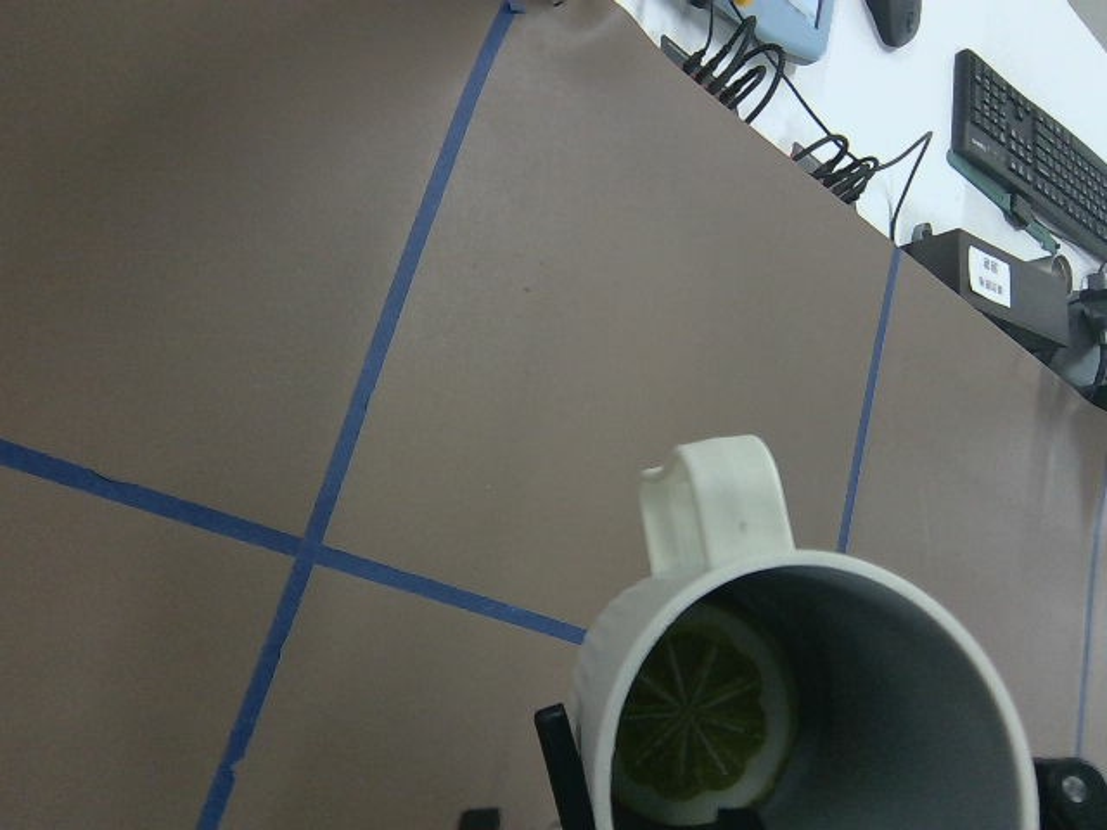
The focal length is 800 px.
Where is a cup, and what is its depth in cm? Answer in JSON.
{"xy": [889, 716], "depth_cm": 18.8}
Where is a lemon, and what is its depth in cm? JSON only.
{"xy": [710, 709], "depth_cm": 21.2}
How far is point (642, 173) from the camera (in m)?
0.549
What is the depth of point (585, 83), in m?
0.528
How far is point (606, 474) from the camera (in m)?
0.507
